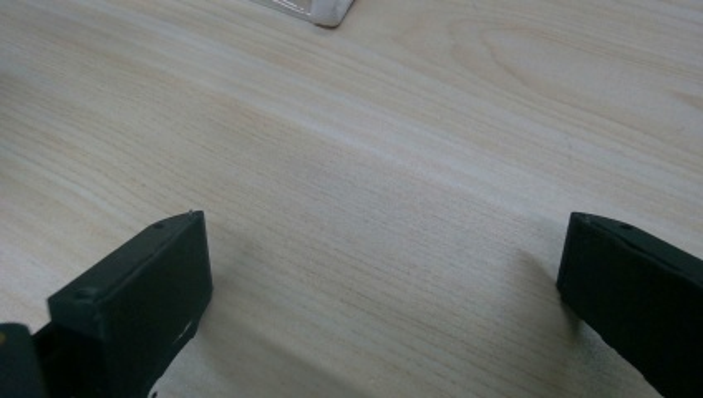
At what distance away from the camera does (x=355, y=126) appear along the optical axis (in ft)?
0.392

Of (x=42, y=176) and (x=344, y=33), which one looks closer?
(x=42, y=176)

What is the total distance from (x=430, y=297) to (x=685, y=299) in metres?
0.051

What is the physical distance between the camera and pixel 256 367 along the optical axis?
0.288 feet

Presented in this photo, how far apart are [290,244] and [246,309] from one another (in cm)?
2.1

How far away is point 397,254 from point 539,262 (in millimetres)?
39

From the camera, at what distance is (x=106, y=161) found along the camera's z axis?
0.375 ft

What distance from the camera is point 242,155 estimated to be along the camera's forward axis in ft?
0.377

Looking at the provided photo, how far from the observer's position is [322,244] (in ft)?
0.333

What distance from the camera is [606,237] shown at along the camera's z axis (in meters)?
0.071

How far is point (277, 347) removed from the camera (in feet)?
0.295

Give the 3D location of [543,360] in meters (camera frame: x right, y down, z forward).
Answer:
(0.047, 0.040, 0.088)

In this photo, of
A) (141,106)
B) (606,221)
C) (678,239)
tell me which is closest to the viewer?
(606,221)

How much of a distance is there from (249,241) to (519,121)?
95mm

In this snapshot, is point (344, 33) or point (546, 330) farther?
point (344, 33)

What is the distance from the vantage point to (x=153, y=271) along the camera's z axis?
6.3 centimetres

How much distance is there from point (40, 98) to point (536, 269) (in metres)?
0.171

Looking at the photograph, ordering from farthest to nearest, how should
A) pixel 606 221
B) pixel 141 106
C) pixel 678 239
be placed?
pixel 141 106
pixel 678 239
pixel 606 221

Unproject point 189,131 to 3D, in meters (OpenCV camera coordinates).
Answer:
(-0.053, -0.022, 0.119)

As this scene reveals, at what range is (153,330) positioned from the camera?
0.207 ft

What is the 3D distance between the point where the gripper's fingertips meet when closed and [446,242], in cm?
2.2

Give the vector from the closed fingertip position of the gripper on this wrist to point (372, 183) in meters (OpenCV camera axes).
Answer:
(-0.002, -0.011, -0.002)

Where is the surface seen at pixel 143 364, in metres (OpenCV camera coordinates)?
(-0.035, 0.028, 0.061)

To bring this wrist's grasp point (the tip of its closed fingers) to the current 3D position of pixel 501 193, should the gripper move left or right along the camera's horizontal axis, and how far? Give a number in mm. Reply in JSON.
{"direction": "right", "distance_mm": 37}

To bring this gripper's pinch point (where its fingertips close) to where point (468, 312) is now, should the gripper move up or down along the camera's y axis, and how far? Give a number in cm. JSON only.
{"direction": "down", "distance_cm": 2.3}

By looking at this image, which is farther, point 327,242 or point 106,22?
point 106,22

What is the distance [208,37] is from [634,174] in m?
0.156
